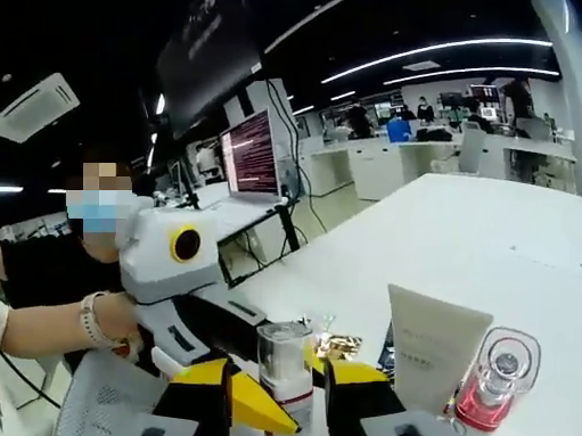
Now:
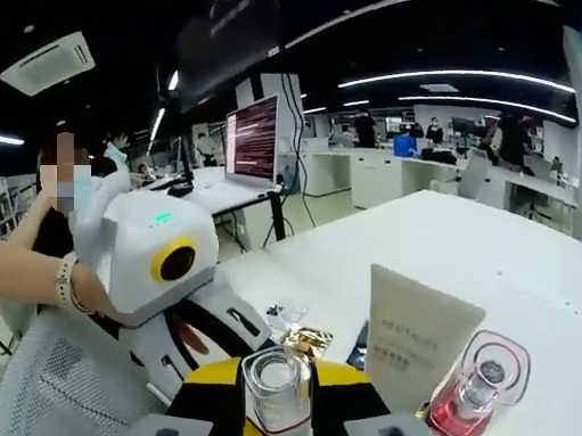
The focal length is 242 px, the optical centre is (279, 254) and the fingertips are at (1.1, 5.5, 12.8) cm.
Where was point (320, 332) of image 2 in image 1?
[349, 338]
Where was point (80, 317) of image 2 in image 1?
[116, 360]
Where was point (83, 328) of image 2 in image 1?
[124, 371]
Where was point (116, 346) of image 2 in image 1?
[156, 381]
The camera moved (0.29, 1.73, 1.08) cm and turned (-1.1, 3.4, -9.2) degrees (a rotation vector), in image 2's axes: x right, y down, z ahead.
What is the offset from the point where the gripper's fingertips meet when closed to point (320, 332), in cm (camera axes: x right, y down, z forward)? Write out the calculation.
Same point in image 1: (349, 338)
Lens distortion: small
Without the rotation = (349, 338) rotated by (1.1, -3.4, 9.2) degrees = (320, 340)
Shift in y = 340 − 332 = 8 px, too small to triangulate
Depth by eye ≈ 31.7 cm
Right of the camera ≈ 5.7 cm
Down from the camera ≈ 10.8 cm
From the fingertips = (right, down, depth) − fingertips = (5.7, 10.8, 31.7) − (1.1, 5.5, 12.8) = (4.6, 5.3, 18.9) cm
Between the fingers? no
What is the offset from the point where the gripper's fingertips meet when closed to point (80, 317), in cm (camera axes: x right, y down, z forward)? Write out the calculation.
Same point in image 1: (116, 360)
Lens distortion: too large to triangulate
Depth by eye ≈ 21.1 cm
Right of the camera ≈ -24.1 cm
Down from the camera ≈ 7.6 cm
From the fingertips = (right, down, depth) − fingertips = (-24.1, 7.6, 21.1) − (1.1, 5.5, 12.8) = (-25.2, 2.1, 8.3) cm
Between the fingers? no
